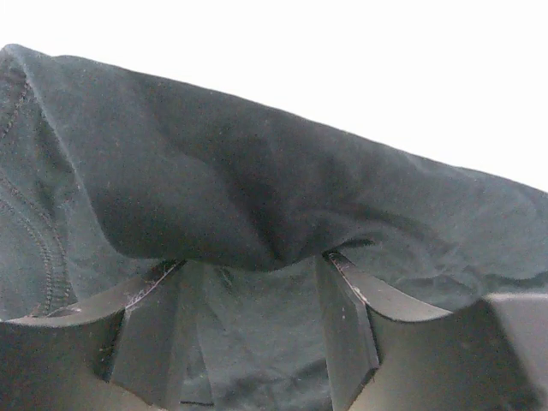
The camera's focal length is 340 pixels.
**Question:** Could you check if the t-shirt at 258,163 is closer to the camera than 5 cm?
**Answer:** no

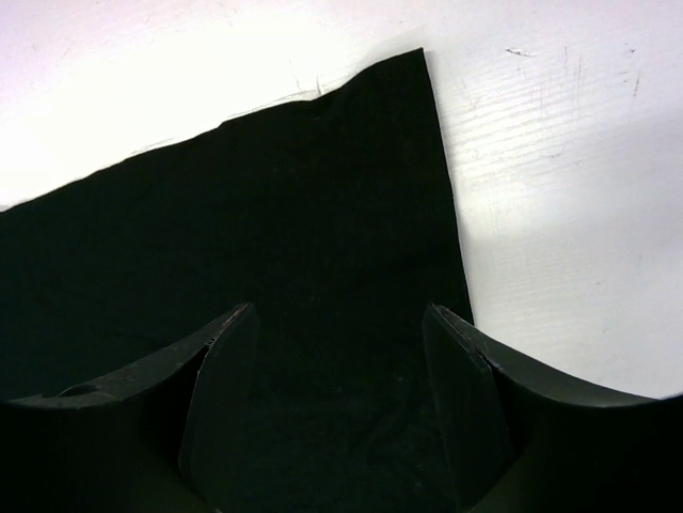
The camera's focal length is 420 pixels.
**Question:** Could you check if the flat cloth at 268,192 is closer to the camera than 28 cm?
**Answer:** yes

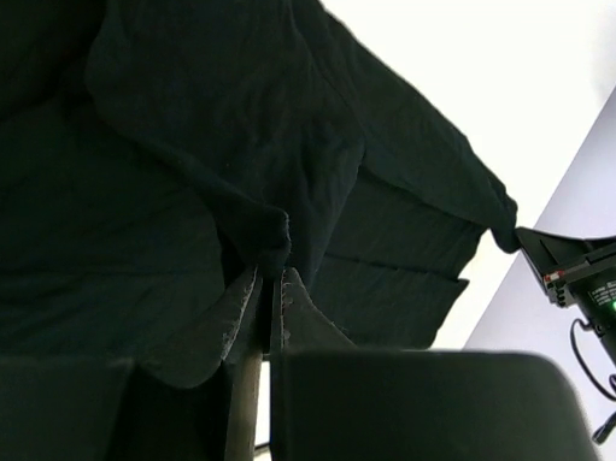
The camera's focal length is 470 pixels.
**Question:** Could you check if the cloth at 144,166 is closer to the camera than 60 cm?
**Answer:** yes

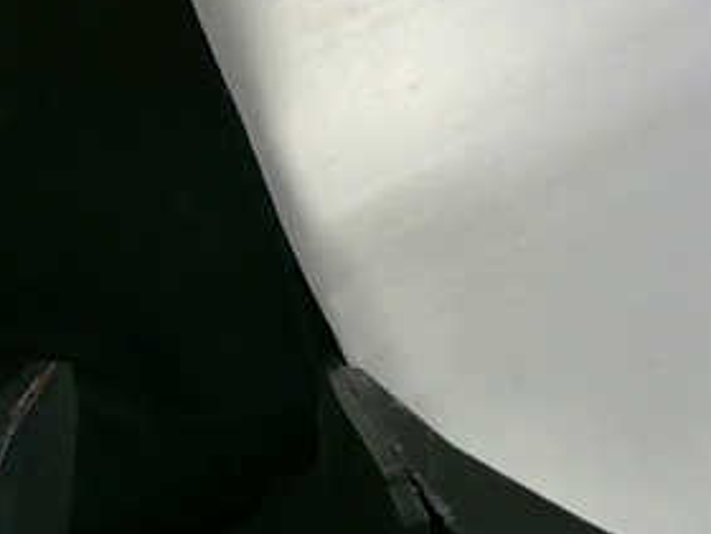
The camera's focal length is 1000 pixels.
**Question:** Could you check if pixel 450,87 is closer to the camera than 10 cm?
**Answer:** no

